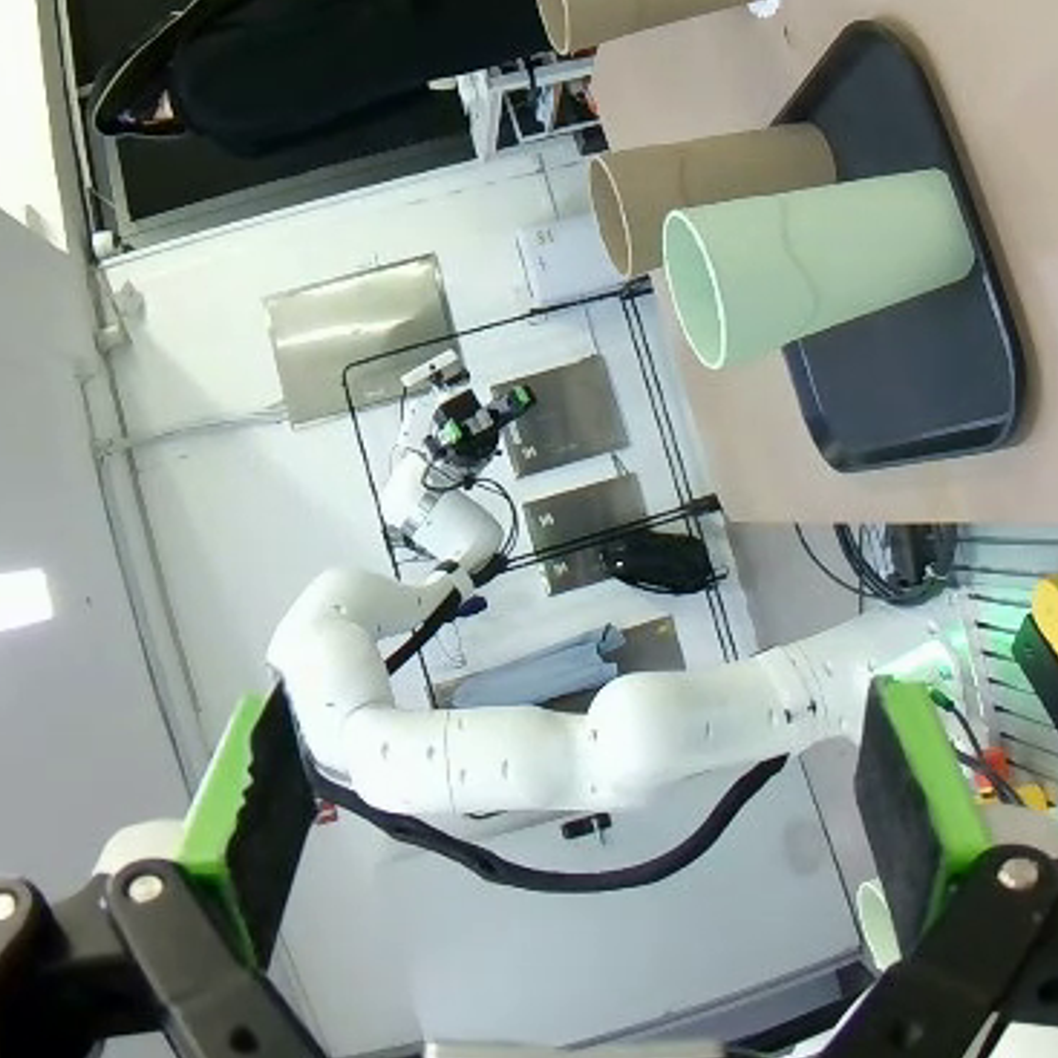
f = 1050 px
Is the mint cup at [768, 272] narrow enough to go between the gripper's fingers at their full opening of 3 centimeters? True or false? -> false
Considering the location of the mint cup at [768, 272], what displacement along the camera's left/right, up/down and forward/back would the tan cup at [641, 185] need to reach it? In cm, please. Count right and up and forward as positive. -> [+5.1, -7.4, -14.3]
